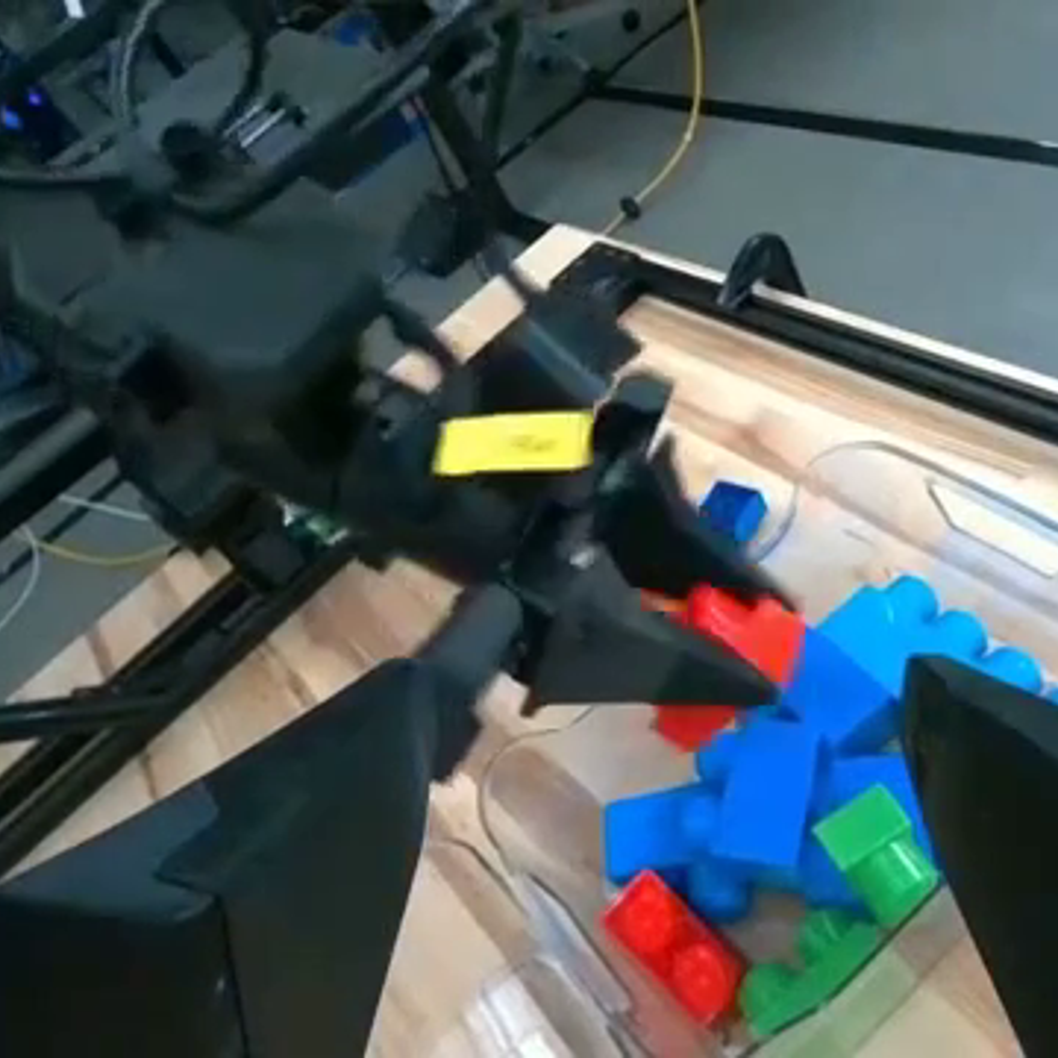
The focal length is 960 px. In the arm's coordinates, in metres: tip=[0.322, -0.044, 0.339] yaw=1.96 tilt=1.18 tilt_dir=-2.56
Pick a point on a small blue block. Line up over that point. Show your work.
Small blue block: at (756, 841)
Going straight down, the gripper lands: below the image
Error right in the image: about -0.067 m
Error up in the image: about 0.122 m
Image right, in the arm's axes = (cos(yaw), sin(yaw)) = (cos(1.96), sin(1.96)) = (-0.379, 0.925)
Image up, in the arm's axes = (-sin(yaw), cos(yaw)) = (-0.925, -0.379)
Move = error right * image right + error up * image up = -0.067 * (-0.379, 0.925) + 0.122 * (-0.925, -0.379) = (-0.087, -0.108) m
Goal = tip + move = (0.322, -0.044) + (-0.087, -0.108) = (0.235, -0.152) m
Length of the move = sqrt((-0.087)^2 + (-0.108)^2) = 0.139 m
Lined up to begin with (within 0.02 m)? 0.139 >= 0.02, so no
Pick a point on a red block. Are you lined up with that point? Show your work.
Red block: at (665, 936)
Going straight down, the gripper lands: below the image
Error right in the image: about -0.114 m
Error up in the image: about 0.096 m
Image right, in the arm's axes = (cos(yaw), sin(yaw)) = (cos(1.96), sin(1.96)) = (-0.379, 0.925)
Image up, in the arm's axes = (-sin(yaw), cos(yaw)) = (-0.925, -0.379)
Move = error right * image right + error up * image up = -0.114 * (-0.379, 0.925) + 0.096 * (-0.925, -0.379) = (-0.046, -0.142) m
Goal = tip + move = (0.322, -0.044) + (-0.046, -0.142) = (0.276, -0.186) m
Length of the move = sqrt((-0.046)^2 + (-0.142)^2) = 0.149 m
Lined up (within 0.02 m)? 0.149 >= 0.02, so no
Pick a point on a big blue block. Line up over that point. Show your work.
Big blue block: at (659, 824)
Going straight down, the gripper lands: below the image
Error right in the image: about -0.118 m
Error up in the image: about 0.153 m
Image right, in the arm's axes = (cos(yaw), sin(yaw)) = (cos(1.96), sin(1.96)) = (-0.379, 0.925)
Image up, in the arm's axes = (-sin(yaw), cos(yaw)) = (-0.925, -0.379)
Move = error right * image right + error up * image up = -0.118 * (-0.379, 0.925) + 0.153 * (-0.925, -0.379) = (-0.097, -0.167) m
Goal = tip + move = (0.322, -0.044) + (-0.097, -0.167) = (0.225, -0.211) m
Length of the move = sqrt((-0.097)^2 + (-0.167)^2) = 0.193 m
Lined up to begin with (within 0.02 m)? 0.193 >= 0.02, so no
